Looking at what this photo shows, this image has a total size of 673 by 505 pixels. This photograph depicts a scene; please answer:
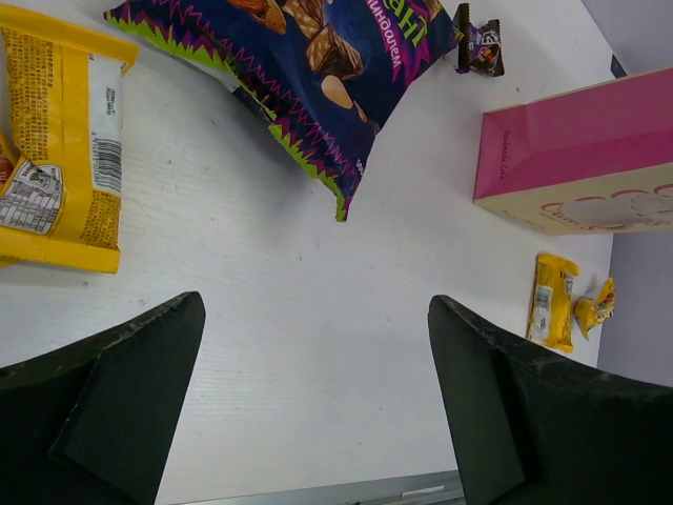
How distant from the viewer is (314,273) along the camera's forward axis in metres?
0.349

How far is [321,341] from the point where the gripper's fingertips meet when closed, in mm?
214

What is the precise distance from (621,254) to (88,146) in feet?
2.906

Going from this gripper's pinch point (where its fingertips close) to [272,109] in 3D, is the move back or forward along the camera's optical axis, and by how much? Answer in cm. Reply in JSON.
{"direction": "forward", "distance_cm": 10.3}

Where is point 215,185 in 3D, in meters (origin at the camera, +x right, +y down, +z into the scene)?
(-0.081, -0.050, 0.293)

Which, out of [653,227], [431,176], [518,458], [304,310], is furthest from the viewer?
[653,227]

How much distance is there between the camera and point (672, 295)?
70.9 centimetres

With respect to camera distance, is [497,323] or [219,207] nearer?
[219,207]

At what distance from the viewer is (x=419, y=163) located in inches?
16.60

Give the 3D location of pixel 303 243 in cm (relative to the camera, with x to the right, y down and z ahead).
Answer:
(-2.1, -1.1, 34.0)

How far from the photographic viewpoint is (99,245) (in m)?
0.228

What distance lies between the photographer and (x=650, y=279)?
28.99 inches

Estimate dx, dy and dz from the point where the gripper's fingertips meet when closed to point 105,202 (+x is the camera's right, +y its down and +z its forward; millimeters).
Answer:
(-116, -46, 74)

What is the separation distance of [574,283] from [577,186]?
12.82 inches

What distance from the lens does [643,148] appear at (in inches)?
13.62

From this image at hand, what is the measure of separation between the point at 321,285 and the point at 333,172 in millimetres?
116

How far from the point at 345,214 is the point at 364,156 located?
1.76 inches

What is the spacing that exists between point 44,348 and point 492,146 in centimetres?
45.2

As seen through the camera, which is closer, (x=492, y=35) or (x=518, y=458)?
(x=518, y=458)

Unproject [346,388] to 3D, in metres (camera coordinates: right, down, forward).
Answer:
(0.016, 0.120, 0.375)

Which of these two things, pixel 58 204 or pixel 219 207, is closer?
pixel 58 204

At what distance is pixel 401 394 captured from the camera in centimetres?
42.0

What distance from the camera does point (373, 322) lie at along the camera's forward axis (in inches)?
15.45

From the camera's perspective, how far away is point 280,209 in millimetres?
326

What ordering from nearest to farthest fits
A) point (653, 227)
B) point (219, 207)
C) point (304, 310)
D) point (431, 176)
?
1. point (219, 207)
2. point (304, 310)
3. point (431, 176)
4. point (653, 227)

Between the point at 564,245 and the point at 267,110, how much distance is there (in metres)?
0.554

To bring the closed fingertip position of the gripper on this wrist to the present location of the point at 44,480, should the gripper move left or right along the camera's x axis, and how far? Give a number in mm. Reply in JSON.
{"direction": "left", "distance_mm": 45}
